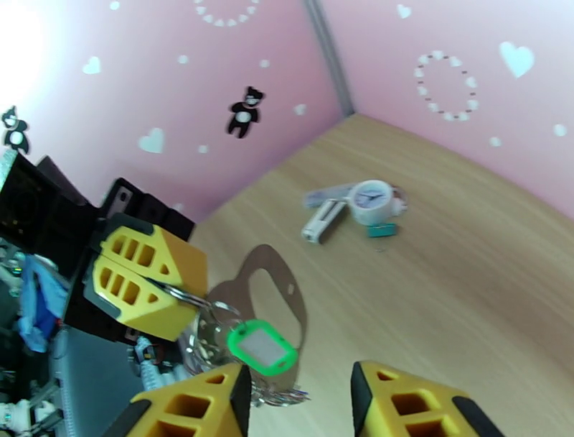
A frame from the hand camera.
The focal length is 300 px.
Euclidean distance the green key seen at <262, 348> to the surface at <443, 177>: 59.5 cm
Distance (the surface at <292, 238>, the surface at <491, 106>): 50.2 cm
range to the surface at <443, 177>: 59.4 cm
distance between the surface at <527, 68> and the surface at <118, 330>: 63.7 cm
more remote of the surface at <415, 415> and the green key seen at <262, 348>: the green key seen at <262, 348>
